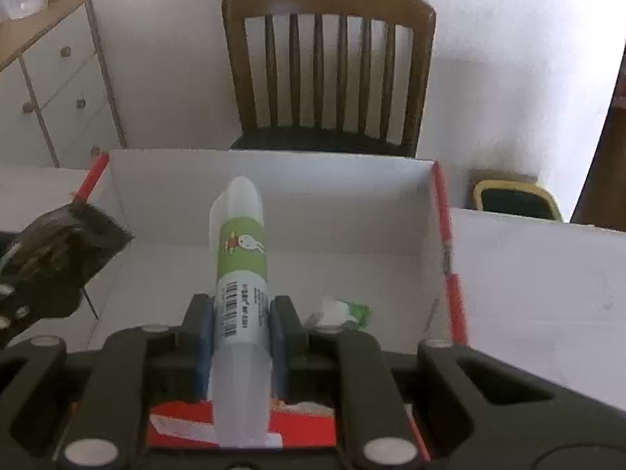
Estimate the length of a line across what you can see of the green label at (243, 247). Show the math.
Physical span ≈ 1.3 cm
Endpoints: (218, 247), (264, 247)
Span in pixels = 264 − 218 = 46 px
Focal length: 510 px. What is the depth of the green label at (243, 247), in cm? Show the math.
Depth = focal length × physical span ÷ span in pixels = 510 × 1.3 ÷ 46 = 14.4 cm
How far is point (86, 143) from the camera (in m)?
1.163
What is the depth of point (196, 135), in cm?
132.1
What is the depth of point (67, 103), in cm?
106.4
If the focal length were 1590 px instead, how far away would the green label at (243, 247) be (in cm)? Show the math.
Depth = focal length × physical span ÷ span in pixels = 1590 × 1.3 ÷ 46 = 44.9 cm
